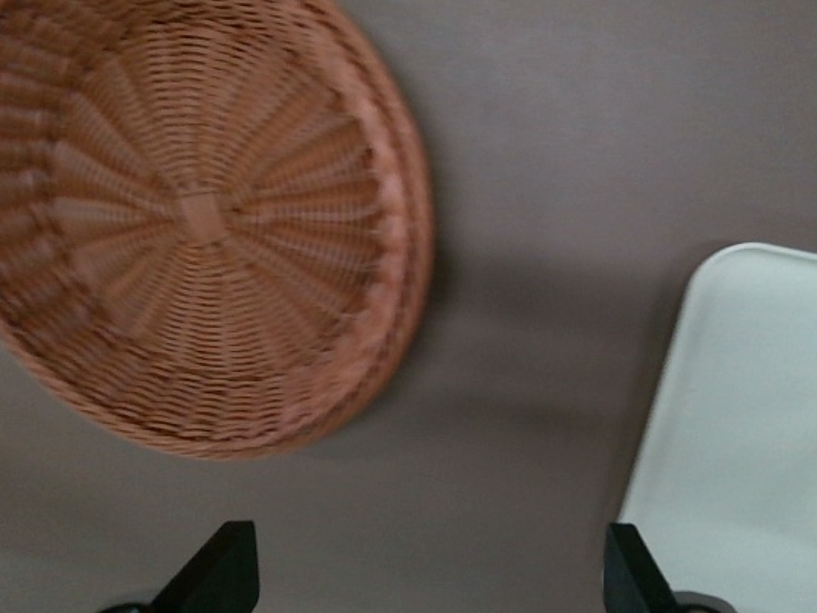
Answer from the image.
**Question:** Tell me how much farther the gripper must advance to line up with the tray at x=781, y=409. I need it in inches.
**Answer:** 8.0 in

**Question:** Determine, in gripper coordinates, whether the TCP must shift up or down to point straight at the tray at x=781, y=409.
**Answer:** down

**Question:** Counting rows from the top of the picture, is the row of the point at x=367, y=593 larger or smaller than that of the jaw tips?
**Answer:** larger

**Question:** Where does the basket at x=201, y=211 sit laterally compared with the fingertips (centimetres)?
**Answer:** left: 16.0 cm

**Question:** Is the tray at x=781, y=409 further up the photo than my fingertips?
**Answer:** yes

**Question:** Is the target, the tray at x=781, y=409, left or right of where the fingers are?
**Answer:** right

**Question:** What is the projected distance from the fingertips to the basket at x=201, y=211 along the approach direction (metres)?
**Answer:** 0.223 m

